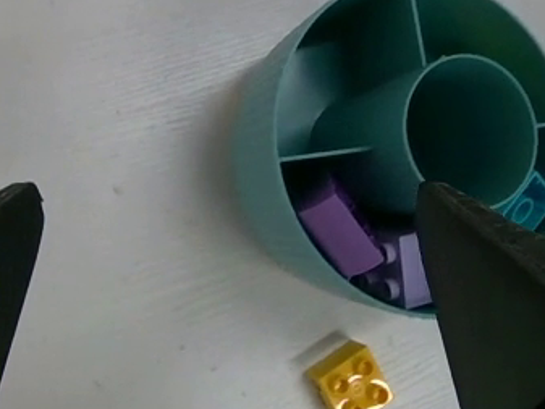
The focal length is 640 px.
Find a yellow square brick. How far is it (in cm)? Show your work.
Pixel: (350, 382)
Edges: (325, 402), (377, 367)
Size in pixels = sqrt((377 - 325)^2 + (402 - 367)^2) = 63 px
True size: about 3.2 cm
Distance from the camera = focal length * true size / size in pixels = 640 * 3.2 / 63 = 32.5 cm
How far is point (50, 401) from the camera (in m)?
0.295
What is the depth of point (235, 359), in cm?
32.3
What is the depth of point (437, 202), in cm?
13.4
